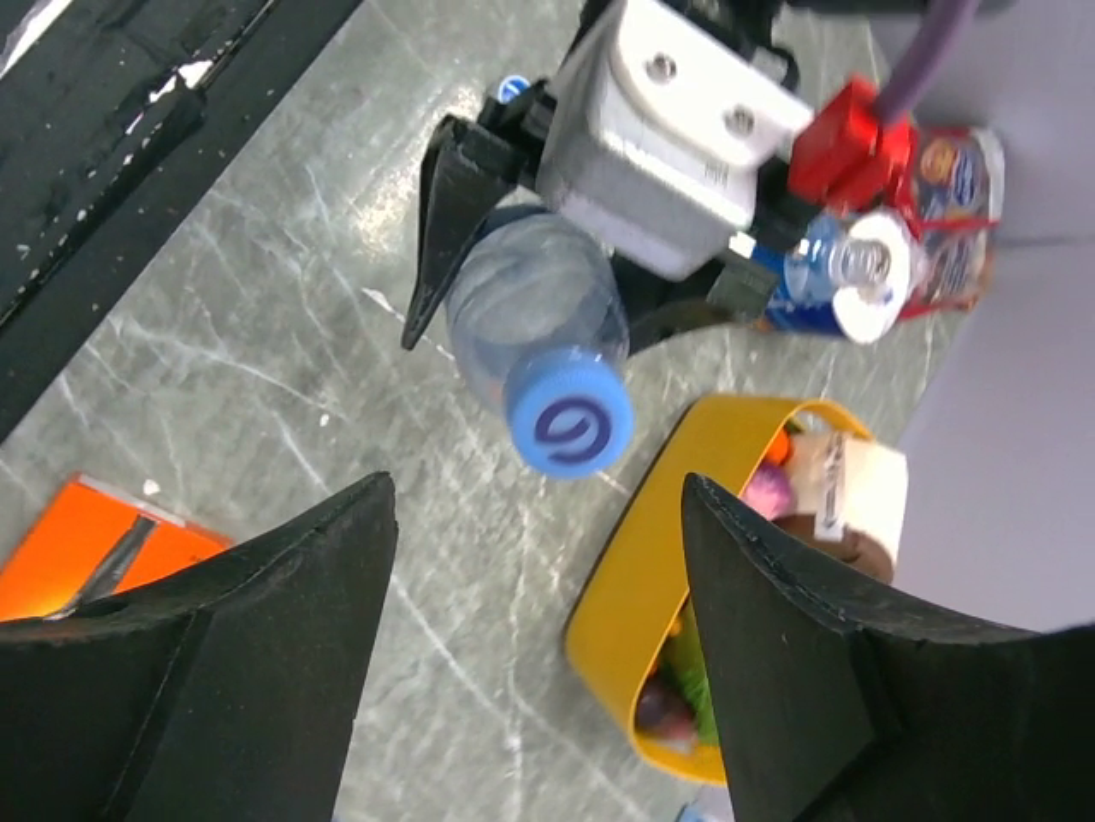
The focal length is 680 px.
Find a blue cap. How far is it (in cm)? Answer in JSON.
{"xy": [568, 403], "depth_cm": 16.4}
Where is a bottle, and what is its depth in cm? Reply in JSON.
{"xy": [534, 309], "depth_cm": 20.8}
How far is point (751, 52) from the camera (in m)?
0.195
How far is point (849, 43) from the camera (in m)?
0.634
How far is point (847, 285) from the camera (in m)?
0.400
